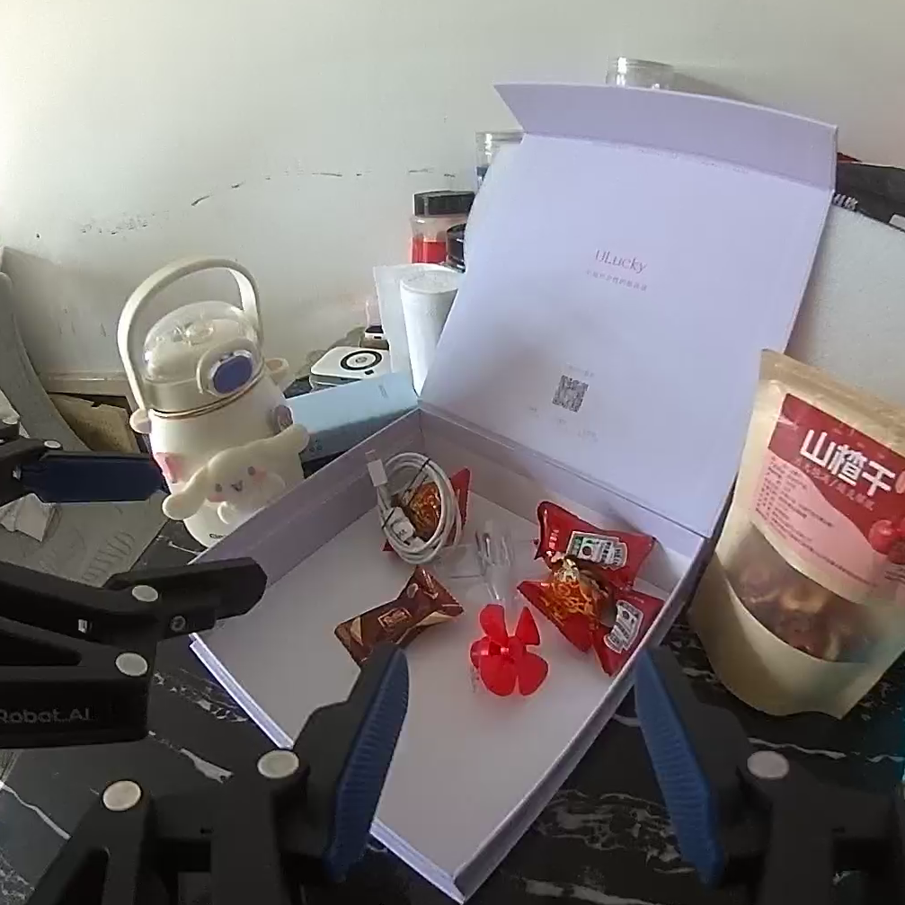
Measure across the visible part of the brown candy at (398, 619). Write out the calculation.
Physical size ≈ 6.6 cm
Edges: (350, 655), (444, 586)
Size in the image = sqrt((444 - 350)^2 + (655 - 586)^2) = 117 px
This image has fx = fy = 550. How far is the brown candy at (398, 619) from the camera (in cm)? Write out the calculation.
Distance from the camera = focal length * physical size / size in the image = 550 * 6.6 / 117 = 31.0 cm
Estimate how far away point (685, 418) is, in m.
0.29
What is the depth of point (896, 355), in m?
0.24
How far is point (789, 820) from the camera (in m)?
0.06
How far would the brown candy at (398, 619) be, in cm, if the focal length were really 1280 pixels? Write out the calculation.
Distance from the camera = focal length * physical size / size in the image = 1280 * 6.6 / 117 = 72.2 cm
